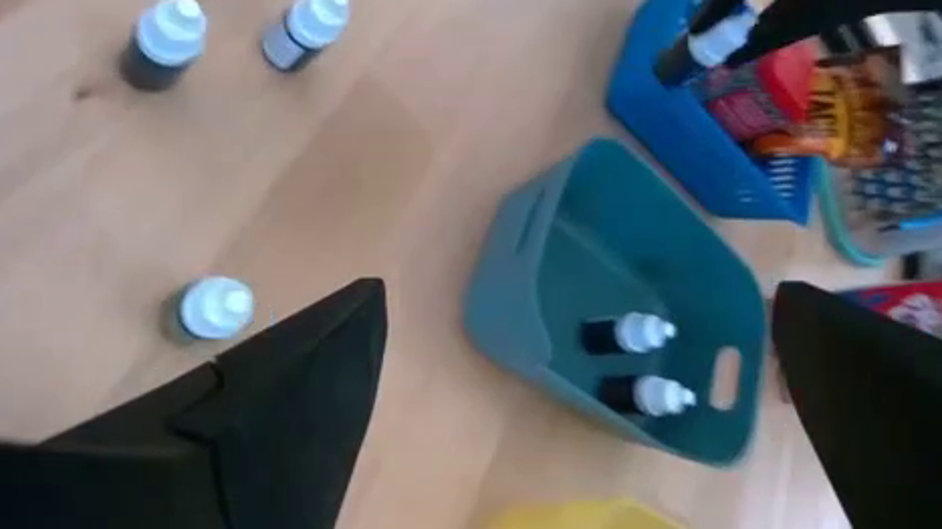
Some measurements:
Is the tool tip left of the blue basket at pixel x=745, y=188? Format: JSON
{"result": true}
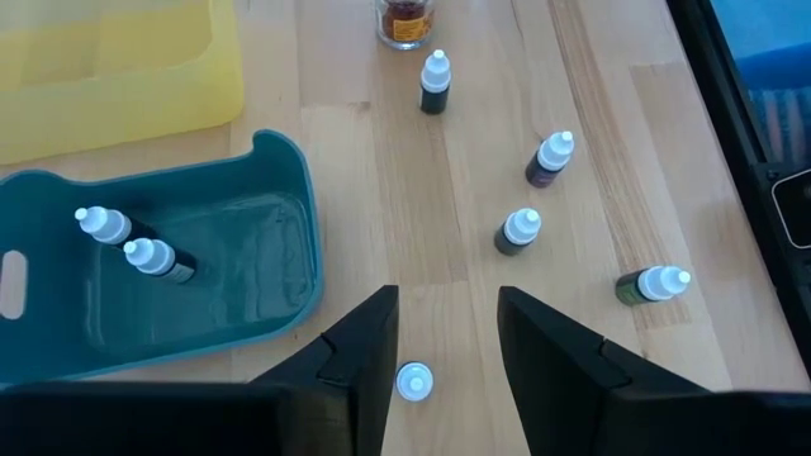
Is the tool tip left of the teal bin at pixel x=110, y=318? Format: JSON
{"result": false}
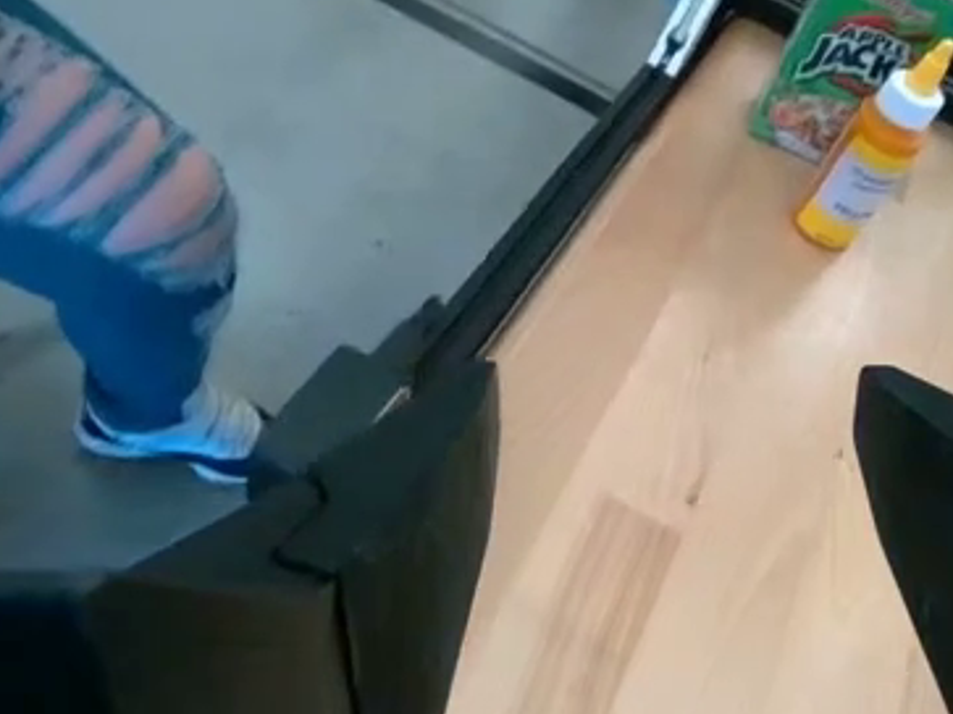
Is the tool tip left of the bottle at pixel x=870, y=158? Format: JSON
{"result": true}
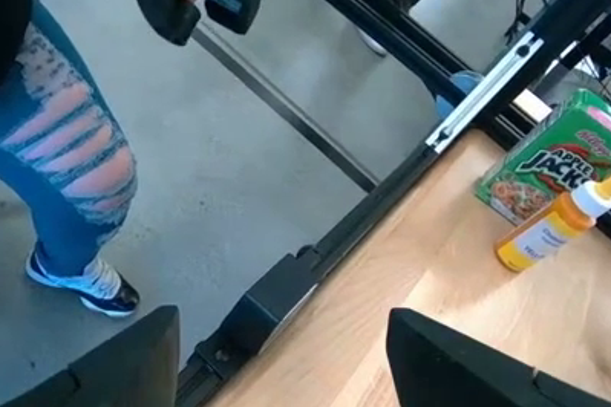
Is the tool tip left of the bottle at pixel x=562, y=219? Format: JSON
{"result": true}
